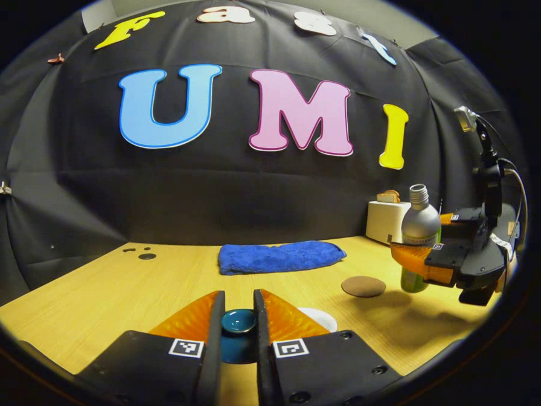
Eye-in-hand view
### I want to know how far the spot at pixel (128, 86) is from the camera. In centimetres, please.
Maybe 38.3 centimetres.

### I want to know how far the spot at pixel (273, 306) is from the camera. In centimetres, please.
Maybe 10.2 centimetres.

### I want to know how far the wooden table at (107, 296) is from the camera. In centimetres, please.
Maybe 21.6 centimetres.

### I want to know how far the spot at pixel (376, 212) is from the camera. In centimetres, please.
Maybe 67.5 centimetres.

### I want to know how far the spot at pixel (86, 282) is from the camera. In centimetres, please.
Maybe 22.9 centimetres.

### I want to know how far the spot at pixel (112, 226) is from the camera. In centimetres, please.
Maybe 49.4 centimetres.

